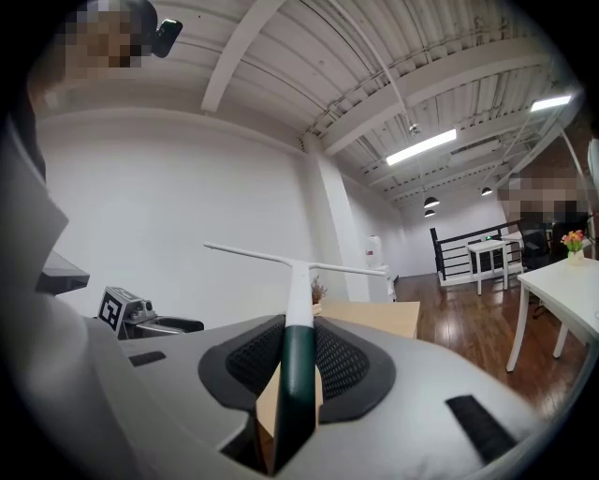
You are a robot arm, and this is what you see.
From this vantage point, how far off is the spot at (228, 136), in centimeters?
115.9 cm

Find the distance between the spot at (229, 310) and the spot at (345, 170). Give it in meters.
2.906 m

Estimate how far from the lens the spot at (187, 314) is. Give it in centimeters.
71.9 cm

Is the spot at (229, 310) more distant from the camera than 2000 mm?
no

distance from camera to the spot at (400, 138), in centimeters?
196.9 cm

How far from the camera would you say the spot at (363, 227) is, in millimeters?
2687 mm

